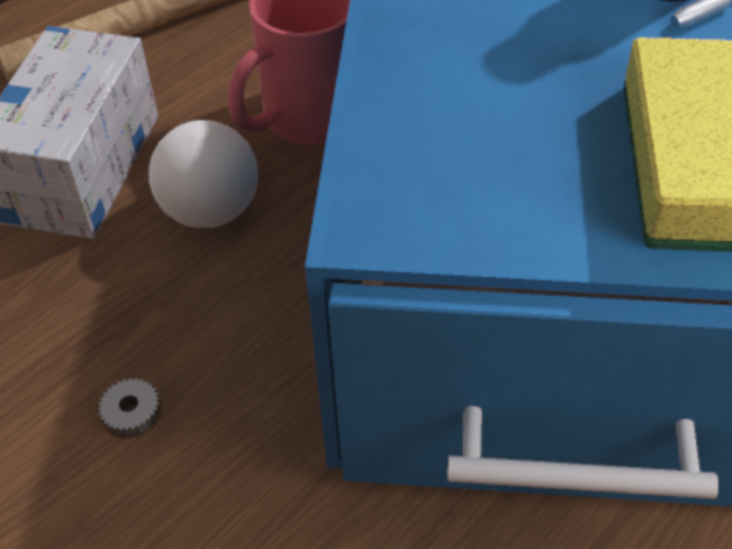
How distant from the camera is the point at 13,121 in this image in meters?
0.648

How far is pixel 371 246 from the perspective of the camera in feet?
1.485

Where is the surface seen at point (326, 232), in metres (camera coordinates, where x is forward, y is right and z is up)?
(0.457, -0.017, 0.018)

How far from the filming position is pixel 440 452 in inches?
20.95

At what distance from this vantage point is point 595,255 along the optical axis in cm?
44.6

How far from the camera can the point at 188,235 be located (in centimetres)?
68.2

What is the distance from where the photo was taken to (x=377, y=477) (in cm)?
55.8

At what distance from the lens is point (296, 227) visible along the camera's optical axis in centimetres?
68.3

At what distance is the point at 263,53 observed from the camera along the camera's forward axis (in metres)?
0.667

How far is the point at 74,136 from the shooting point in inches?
25.15
